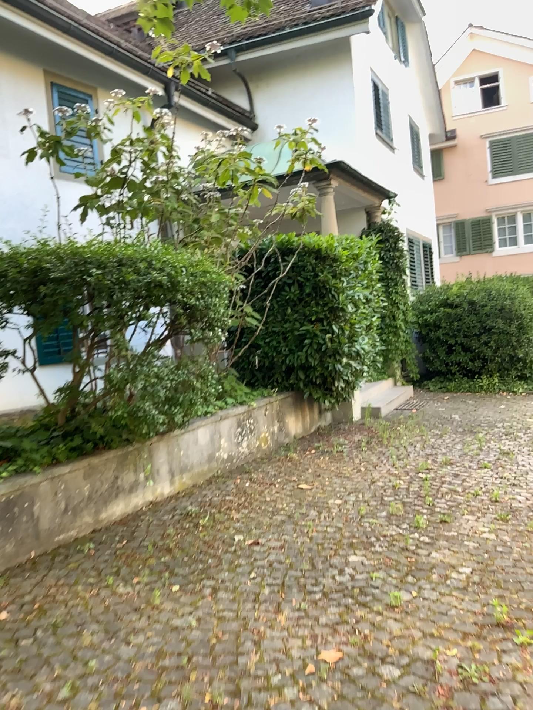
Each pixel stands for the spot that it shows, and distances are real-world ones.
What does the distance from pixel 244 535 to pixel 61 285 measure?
1971mm

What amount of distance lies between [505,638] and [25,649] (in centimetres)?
202

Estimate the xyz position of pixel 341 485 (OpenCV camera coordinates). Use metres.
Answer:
(0.63, 1.14, 4.89)

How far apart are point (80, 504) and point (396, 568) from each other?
213 cm

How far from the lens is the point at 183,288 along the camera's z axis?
4152mm

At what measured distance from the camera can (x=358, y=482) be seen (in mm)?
4941

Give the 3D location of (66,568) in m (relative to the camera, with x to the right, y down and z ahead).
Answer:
(-1.13, 1.26, 3.37)

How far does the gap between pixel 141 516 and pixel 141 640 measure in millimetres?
1793

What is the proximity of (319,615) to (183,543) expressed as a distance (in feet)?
4.09

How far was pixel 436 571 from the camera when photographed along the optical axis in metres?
3.20

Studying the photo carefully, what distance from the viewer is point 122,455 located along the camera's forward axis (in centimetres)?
443

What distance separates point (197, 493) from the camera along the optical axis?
4.78 m

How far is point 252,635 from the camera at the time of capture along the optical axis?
257 cm

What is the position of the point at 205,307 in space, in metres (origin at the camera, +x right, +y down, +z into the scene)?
(-0.45, -0.29, 4.44)

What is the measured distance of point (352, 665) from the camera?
2.33 metres

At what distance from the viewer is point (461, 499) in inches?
174

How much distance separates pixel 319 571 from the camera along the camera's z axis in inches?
128
